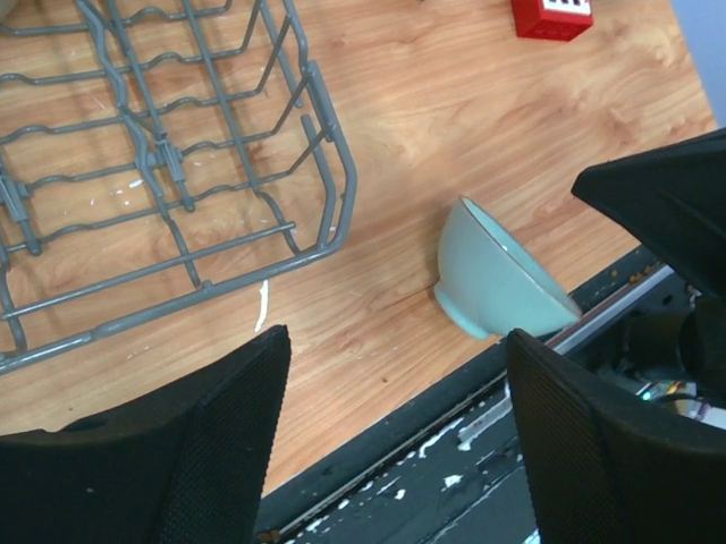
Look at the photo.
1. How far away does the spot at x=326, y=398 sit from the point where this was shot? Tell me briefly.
33.6 cm, roughly.
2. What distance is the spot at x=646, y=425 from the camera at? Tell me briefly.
Looks like 7.3 cm.
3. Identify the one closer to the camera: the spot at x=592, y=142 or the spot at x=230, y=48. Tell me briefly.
The spot at x=230, y=48 is closer to the camera.
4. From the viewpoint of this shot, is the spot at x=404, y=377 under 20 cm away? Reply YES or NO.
NO
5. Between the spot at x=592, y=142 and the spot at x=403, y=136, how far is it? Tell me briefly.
I'd say 20.3 cm.
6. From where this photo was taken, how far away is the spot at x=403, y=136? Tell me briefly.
Its depth is about 37.8 cm.
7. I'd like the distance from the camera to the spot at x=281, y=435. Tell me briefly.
About 32.2 cm from the camera.
